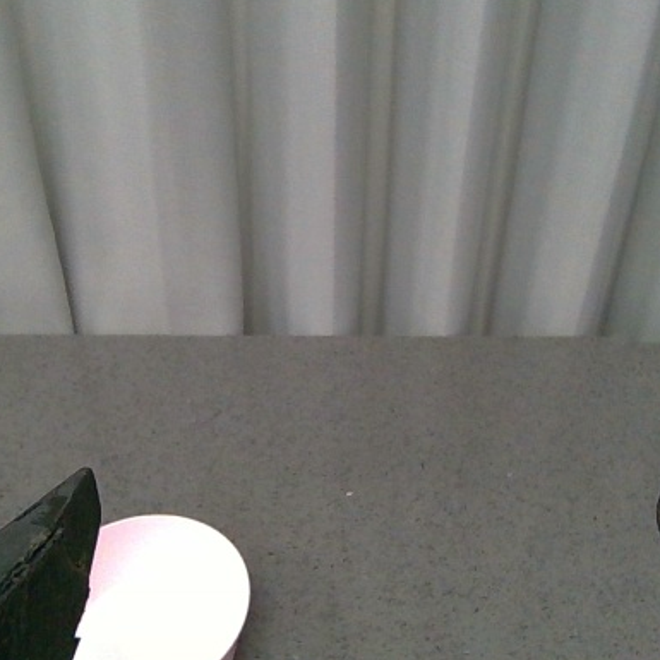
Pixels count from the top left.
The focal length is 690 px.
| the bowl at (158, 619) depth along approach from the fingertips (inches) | 7.6 |
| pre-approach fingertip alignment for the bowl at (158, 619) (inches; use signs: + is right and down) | [-3.9, 11.3] |
